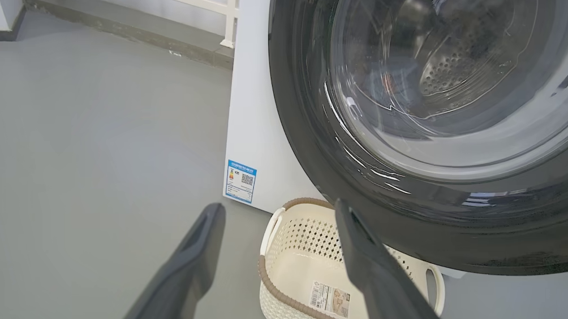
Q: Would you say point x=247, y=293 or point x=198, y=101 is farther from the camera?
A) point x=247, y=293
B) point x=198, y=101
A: B
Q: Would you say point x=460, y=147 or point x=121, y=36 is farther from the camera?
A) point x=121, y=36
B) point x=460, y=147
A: A
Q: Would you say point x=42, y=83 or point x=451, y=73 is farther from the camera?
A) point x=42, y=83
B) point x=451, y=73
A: A
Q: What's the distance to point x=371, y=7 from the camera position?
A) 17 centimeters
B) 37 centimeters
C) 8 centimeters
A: B
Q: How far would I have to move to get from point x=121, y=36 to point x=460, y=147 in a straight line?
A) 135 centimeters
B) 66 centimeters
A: A
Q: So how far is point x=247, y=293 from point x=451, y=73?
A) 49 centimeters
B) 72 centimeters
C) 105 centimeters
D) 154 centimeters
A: A
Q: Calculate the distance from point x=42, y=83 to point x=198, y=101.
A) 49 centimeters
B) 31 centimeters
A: A
